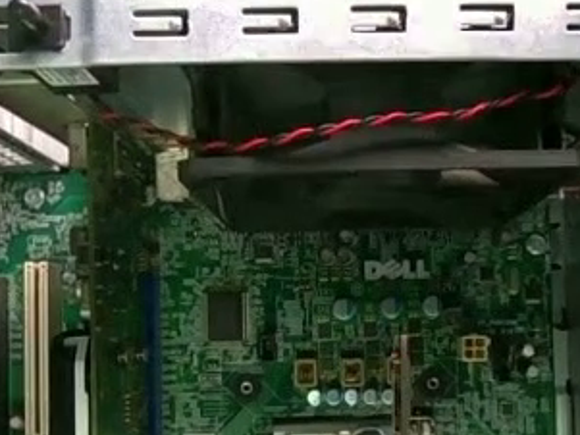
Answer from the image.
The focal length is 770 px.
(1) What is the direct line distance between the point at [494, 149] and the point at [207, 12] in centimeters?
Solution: Approx. 6.7 cm.
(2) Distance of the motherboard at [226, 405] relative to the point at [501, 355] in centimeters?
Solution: Approx. 11.3 cm.
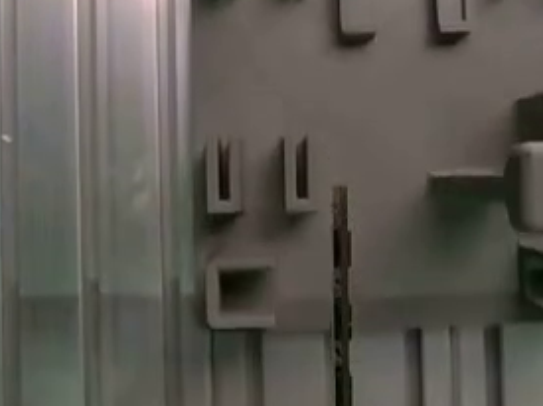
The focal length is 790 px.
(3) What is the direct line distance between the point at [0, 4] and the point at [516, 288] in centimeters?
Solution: Approx. 29.3 cm.
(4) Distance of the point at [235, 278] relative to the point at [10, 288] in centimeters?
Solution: Approx. 11.6 cm.
